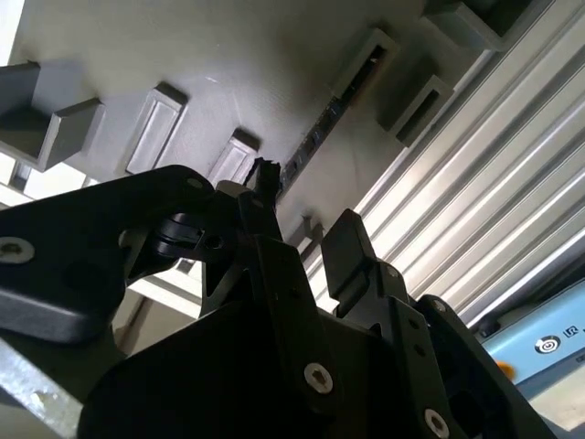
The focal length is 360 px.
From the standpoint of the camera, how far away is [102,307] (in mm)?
63

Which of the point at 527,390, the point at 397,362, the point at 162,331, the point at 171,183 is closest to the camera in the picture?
the point at 397,362

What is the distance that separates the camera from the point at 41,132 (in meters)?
0.19

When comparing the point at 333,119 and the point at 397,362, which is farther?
the point at 333,119

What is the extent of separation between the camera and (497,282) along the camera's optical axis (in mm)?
273

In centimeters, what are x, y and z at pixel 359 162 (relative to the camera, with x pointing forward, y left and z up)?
(21.8, -4.1, 3.4)

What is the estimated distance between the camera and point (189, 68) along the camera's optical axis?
0.19 meters

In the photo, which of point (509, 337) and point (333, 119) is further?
point (509, 337)

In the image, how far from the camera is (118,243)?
76mm

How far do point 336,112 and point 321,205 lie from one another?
0.211 ft

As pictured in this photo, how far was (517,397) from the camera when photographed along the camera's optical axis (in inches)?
3.38

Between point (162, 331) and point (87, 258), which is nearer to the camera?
point (87, 258)

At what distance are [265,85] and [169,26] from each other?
56mm

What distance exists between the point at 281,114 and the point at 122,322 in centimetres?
38.3

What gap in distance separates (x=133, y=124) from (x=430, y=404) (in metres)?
0.20

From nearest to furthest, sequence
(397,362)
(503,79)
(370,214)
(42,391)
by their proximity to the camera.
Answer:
(42,391)
(397,362)
(503,79)
(370,214)

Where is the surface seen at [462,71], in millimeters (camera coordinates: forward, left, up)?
(195, -93, 80)

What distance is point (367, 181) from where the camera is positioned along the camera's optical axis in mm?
224

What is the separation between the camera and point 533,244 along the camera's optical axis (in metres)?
0.26

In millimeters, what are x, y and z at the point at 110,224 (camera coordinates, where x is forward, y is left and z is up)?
(79, 40, -1)

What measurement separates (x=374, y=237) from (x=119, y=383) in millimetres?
215

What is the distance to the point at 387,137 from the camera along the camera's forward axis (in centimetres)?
21.1
